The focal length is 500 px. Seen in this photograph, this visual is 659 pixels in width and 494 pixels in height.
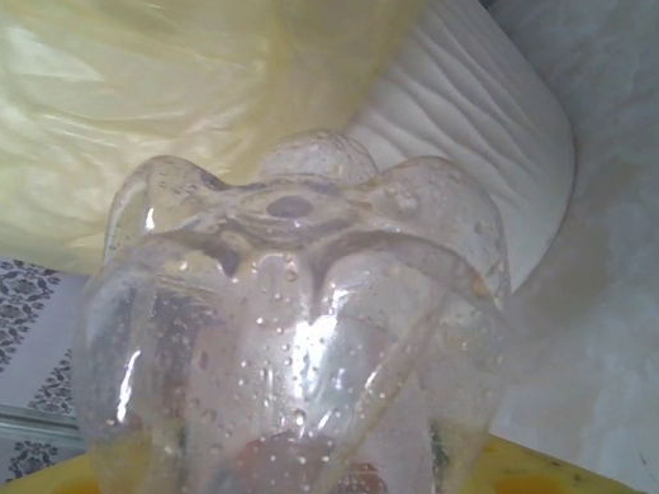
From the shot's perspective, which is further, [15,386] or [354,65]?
[15,386]

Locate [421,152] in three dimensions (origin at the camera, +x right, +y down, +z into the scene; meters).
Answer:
(0.041, -0.042, 0.227)

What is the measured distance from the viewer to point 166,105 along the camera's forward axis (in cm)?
14.1

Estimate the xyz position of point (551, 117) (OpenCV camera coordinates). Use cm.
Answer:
(12.9, -7.5, 29.7)

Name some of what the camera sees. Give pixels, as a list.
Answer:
- clear bottle (294, 370)

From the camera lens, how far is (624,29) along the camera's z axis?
1.062 feet

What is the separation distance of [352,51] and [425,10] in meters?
0.057

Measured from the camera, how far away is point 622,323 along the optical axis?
26.0cm

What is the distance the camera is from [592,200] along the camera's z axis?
29.8 centimetres

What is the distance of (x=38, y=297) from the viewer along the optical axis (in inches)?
24.81

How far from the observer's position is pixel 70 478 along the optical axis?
0.068m

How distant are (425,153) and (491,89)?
2.13 inches

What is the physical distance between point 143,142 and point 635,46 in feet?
1.011

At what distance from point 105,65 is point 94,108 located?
13mm

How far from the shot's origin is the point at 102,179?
0.493 ft

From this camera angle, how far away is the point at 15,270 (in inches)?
23.28

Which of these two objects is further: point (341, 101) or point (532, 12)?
point (532, 12)
